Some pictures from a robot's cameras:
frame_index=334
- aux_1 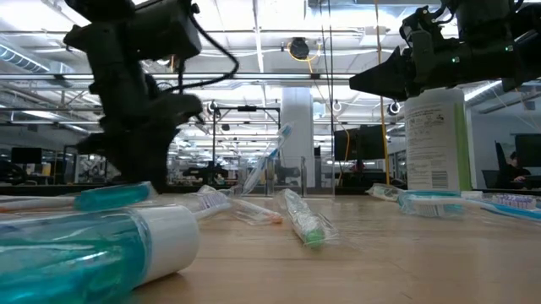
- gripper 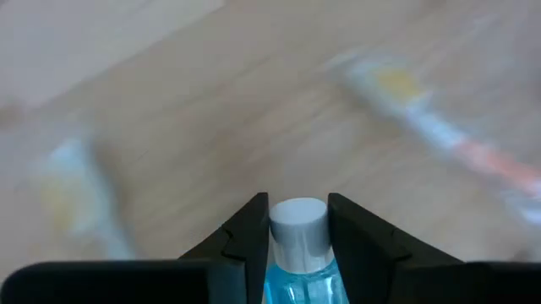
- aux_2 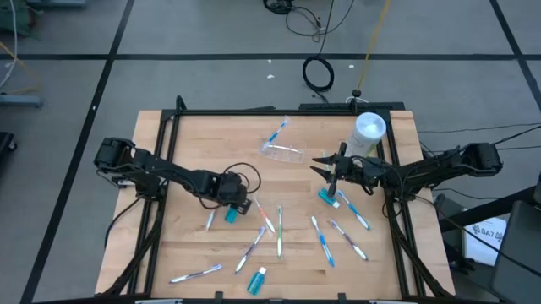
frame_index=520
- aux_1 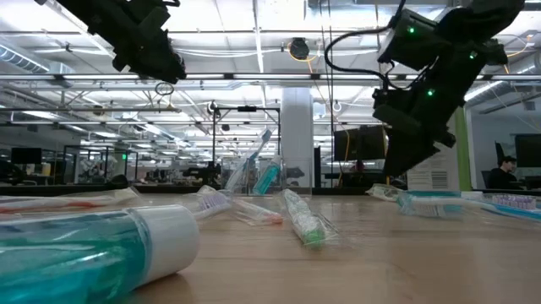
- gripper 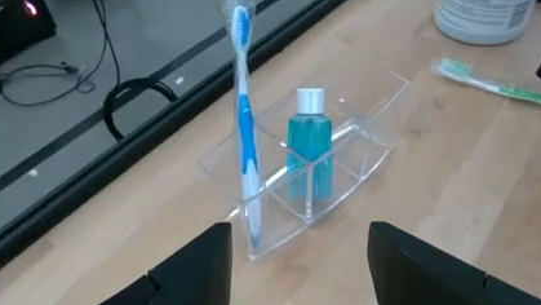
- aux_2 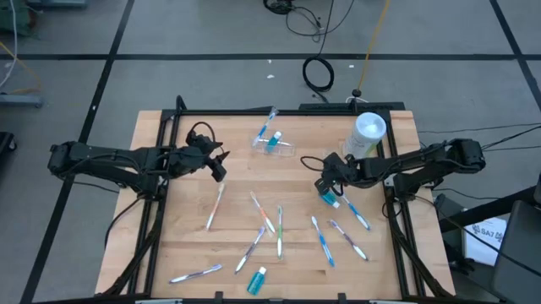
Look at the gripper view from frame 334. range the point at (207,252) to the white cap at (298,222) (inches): 1.6
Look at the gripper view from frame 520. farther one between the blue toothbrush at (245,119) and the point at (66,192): point at (66,192)
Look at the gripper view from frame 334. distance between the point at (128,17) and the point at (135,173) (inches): 2.4
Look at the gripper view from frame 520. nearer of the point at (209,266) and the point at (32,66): point at (209,266)
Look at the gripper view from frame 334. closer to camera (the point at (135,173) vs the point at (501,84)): point at (135,173)
